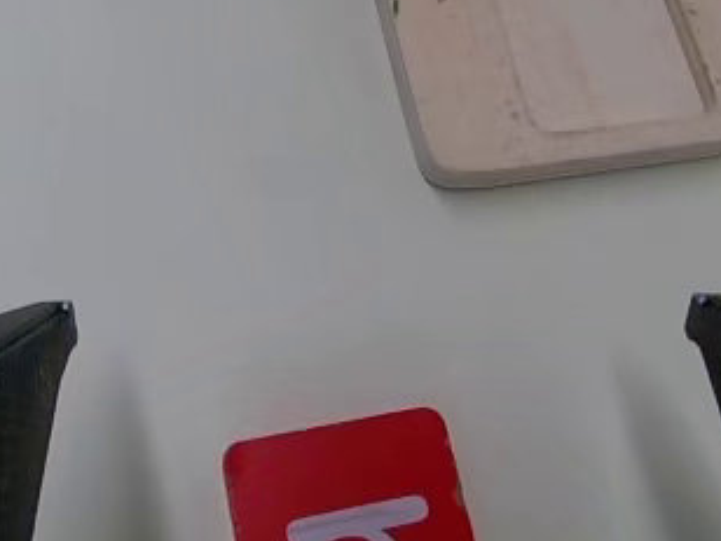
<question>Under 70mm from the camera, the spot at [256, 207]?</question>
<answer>no</answer>
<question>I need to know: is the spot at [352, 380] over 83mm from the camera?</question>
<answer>yes</answer>
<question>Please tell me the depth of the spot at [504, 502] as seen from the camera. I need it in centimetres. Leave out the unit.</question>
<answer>14.1</answer>
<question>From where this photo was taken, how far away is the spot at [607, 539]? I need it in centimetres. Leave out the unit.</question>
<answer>14.2</answer>
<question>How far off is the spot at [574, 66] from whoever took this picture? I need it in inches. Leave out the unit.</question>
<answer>6.3</answer>
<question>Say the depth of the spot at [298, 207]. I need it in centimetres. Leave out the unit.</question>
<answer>15.2</answer>
